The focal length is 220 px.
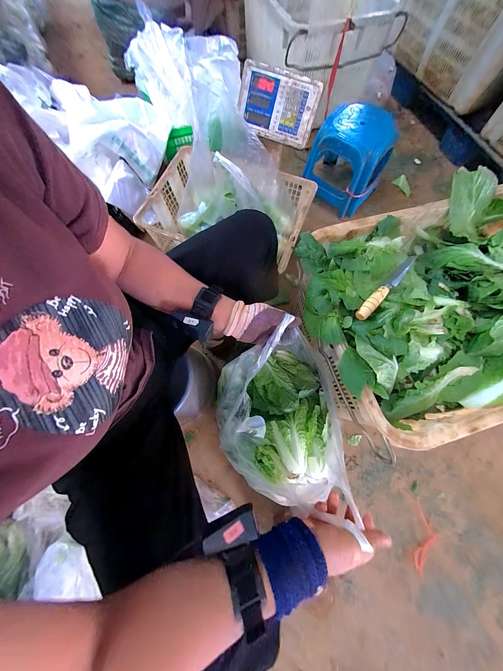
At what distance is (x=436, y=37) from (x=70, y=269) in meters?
1.629

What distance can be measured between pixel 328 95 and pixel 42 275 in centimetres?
145.8

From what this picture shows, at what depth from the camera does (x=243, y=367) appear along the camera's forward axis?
503 millimetres

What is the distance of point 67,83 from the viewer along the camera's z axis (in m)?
0.806

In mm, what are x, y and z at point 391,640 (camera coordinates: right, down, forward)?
(336, 730, 526)

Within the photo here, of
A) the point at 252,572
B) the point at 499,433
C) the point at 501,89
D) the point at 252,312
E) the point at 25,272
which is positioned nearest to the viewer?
the point at 25,272

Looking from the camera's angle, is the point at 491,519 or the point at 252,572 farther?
the point at 491,519

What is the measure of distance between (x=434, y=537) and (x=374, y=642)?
29.3 centimetres

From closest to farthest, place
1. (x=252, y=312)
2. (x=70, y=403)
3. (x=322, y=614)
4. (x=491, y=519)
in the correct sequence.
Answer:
(x=70, y=403), (x=252, y=312), (x=322, y=614), (x=491, y=519)

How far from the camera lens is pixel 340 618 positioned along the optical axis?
553 millimetres

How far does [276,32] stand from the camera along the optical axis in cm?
85.4

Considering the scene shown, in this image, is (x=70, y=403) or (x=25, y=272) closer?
(x=25, y=272)

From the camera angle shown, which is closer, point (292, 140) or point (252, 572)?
point (252, 572)

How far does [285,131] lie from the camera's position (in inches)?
26.92

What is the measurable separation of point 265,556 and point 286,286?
0.794 metres

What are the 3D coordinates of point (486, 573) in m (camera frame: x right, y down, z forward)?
(0.630, 0.639, 0.589)

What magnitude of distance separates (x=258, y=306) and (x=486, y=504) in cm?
89.6

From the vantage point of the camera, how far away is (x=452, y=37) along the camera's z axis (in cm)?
87.5

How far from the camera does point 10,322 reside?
18.0 centimetres

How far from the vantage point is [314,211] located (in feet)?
3.286

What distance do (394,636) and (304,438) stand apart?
51.4 cm

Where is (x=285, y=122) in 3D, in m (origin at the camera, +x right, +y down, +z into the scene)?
(0.105, -0.645, 0.667)

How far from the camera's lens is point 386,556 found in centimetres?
60.4
